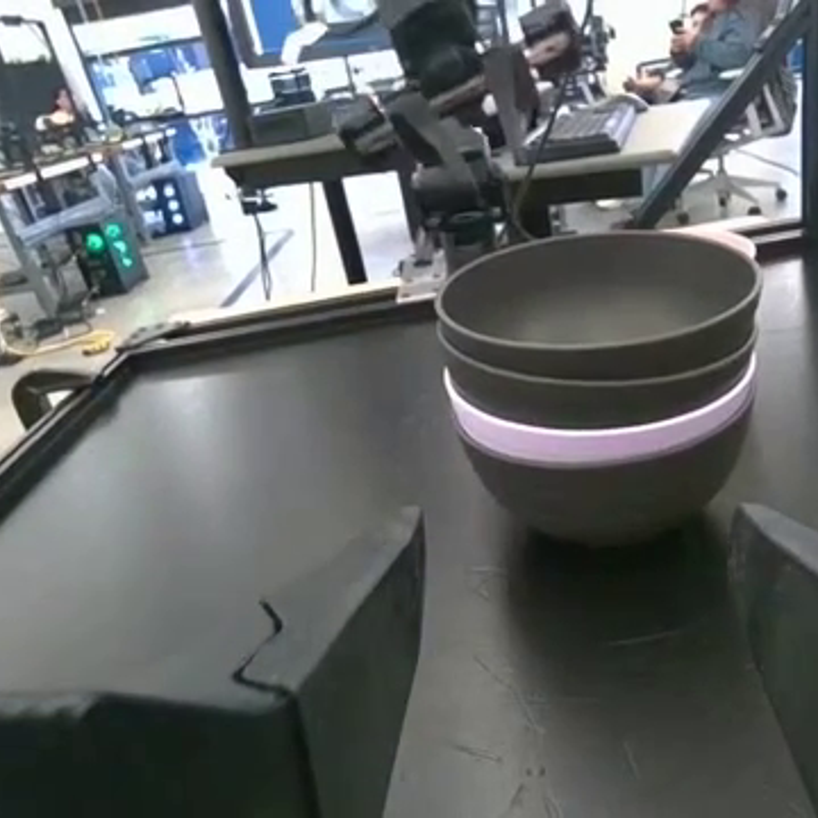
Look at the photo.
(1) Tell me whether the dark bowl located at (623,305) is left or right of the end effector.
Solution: Confirmed: right.
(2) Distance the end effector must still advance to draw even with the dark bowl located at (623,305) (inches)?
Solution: 12.3in from the fingertips.
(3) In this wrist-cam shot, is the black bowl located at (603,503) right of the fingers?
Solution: yep
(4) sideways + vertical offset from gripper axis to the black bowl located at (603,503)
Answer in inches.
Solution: The gripper should go 1.1in to the right and 3.5in down.
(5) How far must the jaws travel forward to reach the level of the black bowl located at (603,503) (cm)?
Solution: Roughly 19.0cm ahead of the tips.
